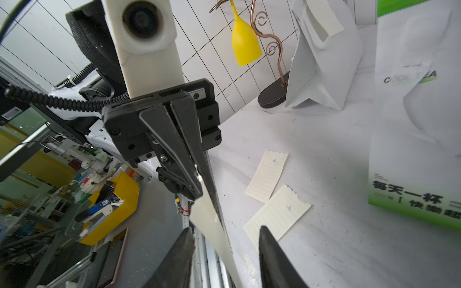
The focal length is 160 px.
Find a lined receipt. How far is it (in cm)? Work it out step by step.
Location: (264, 180)
Edge pixels: (255, 198), (278, 152)
Size in pixels = sqrt((278 - 255)^2 + (198 - 152)^2) = 51 px
Real size: about 12.7 cm
Distance from the camera = focal length * real size / size in pixels = 160 * 12.7 / 51 = 39.8 cm
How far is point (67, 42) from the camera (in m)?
0.483
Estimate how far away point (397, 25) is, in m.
0.154
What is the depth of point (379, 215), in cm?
24.6
